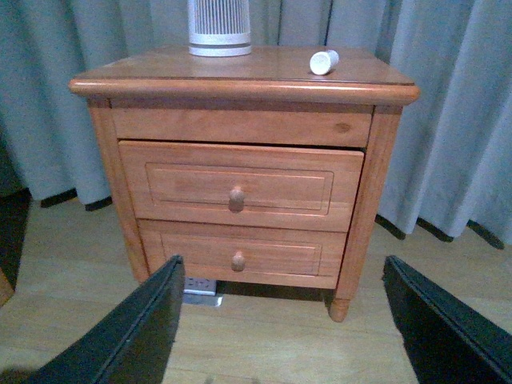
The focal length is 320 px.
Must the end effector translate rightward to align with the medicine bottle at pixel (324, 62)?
yes
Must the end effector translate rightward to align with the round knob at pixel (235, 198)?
no
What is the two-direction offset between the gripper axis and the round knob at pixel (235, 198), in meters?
The alignment correction needed for the round knob at pixel (235, 198) in the end effector's frame is 0.043 m to the left and 0.194 m down.
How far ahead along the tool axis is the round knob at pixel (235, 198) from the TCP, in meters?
Along the gripper's pointing direction, the round knob at pixel (235, 198) lies ahead of the fingertips by 0.373 m.
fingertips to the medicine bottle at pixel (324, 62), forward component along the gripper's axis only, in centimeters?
The medicine bottle at pixel (324, 62) lies ahead of the gripper tips, along the gripper axis, by 39.6 cm.
